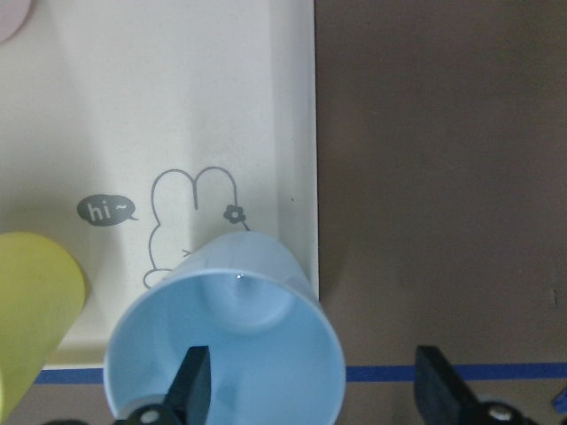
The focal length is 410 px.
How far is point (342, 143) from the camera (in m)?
0.198
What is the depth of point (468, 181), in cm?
20.3
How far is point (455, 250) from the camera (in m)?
0.211
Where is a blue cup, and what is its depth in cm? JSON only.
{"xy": [241, 298], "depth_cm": 21.0}
